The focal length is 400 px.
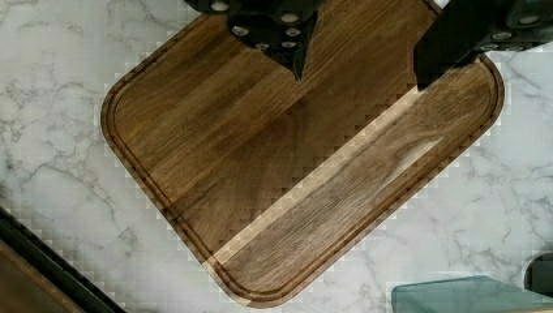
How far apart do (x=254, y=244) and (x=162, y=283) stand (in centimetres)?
11.3

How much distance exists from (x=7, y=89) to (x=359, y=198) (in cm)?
42.8

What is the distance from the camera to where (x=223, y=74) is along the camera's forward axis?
1.523 feet

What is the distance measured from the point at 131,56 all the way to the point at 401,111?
1.048 ft

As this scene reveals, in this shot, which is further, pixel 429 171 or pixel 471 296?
pixel 429 171

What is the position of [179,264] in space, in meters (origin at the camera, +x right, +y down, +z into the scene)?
(-0.115, 0.124, 0.449)

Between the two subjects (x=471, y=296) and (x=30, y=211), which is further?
(x=30, y=211)

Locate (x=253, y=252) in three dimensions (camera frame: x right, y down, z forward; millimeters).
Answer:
(-31, 108, 435)

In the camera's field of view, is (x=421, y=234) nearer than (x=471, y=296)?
No

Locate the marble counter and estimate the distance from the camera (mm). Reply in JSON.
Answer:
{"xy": [59, 162], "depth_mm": 465}

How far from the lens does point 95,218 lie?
1.501 ft

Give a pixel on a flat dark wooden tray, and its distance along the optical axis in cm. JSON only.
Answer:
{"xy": [287, 170], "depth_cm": 44.6}

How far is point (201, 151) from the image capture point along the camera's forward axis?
45.2 centimetres

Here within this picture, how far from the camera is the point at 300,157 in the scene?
17.63 inches

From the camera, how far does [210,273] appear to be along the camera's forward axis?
433 millimetres

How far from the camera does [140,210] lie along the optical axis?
18.00 inches

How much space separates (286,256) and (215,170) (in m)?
0.122

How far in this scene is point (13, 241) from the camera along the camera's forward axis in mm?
377

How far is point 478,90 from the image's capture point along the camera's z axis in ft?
1.504
